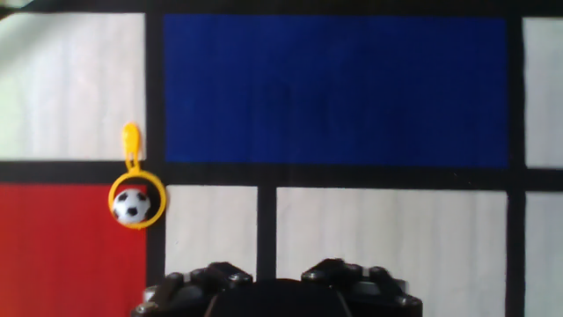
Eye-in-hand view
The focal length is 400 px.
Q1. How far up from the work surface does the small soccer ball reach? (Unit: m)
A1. 0.034

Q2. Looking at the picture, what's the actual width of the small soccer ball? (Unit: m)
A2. 0.035

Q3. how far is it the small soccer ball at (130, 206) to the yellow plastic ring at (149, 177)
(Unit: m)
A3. 0.042

